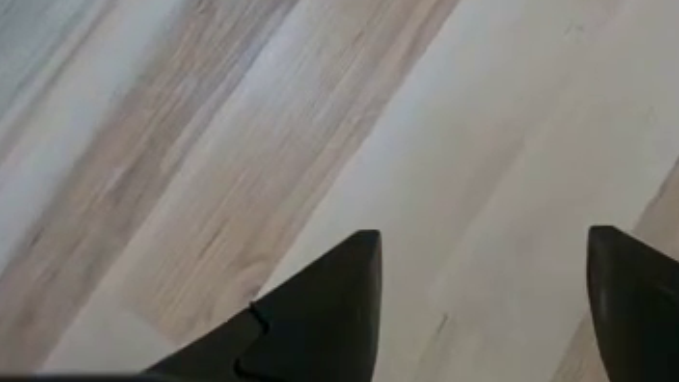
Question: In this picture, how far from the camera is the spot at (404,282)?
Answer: The depth is 0.196 m.

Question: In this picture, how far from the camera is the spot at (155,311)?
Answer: The depth is 0.206 m.

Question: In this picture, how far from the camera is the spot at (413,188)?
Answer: The depth is 0.195 m.

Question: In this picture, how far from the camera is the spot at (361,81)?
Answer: The depth is 0.197 m.

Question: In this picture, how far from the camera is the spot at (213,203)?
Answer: The depth is 0.203 m.

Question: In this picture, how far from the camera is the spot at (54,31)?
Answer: The depth is 0.210 m.

